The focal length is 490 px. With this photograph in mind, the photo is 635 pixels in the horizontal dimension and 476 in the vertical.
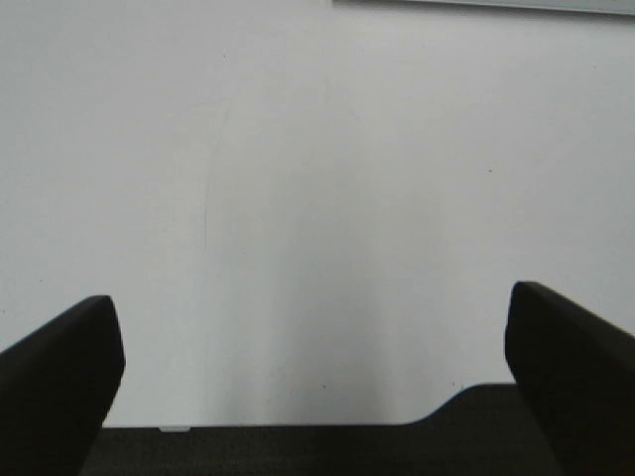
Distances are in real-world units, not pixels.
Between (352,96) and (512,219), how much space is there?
15.9cm

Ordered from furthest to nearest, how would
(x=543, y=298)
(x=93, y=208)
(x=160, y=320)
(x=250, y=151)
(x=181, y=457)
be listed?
1. (x=250, y=151)
2. (x=93, y=208)
3. (x=160, y=320)
4. (x=181, y=457)
5. (x=543, y=298)

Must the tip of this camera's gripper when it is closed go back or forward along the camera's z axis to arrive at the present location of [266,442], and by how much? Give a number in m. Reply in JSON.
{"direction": "forward", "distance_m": 0.177}

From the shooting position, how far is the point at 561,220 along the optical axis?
1.231 feet

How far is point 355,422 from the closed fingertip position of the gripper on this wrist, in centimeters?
21.0

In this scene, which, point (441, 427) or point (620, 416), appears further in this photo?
point (441, 427)

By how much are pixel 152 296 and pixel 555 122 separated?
0.345 meters

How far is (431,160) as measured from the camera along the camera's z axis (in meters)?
0.387

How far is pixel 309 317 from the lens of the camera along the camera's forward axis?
0.329 metres

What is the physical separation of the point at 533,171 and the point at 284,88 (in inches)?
8.27

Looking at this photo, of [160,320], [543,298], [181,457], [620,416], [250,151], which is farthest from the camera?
[250,151]

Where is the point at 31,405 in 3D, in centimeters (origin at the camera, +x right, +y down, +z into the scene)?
(-4.9, 3.3, 8.5)

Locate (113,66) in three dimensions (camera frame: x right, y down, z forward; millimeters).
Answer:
(-162, -120, 396)

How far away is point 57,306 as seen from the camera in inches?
12.54

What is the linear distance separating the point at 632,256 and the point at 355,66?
0.854 ft

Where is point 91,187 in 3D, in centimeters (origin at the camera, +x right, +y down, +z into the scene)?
(-16.1, -2.0, 35.4)

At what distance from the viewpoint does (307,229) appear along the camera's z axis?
1.165 ft

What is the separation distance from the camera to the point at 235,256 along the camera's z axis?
1.123 feet

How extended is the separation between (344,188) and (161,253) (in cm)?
14.1

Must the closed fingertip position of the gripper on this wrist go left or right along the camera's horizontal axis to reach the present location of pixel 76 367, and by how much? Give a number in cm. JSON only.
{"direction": "left", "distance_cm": 4.8}

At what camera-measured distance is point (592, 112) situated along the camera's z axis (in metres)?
0.419

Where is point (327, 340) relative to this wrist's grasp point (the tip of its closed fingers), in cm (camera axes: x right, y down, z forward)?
(0.8, 5.1, 20.4)

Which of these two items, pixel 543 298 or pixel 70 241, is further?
pixel 70 241

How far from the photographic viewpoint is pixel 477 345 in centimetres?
33.2

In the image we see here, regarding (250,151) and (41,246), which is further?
(250,151)

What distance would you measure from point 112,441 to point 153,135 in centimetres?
21.2

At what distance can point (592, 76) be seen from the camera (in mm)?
434
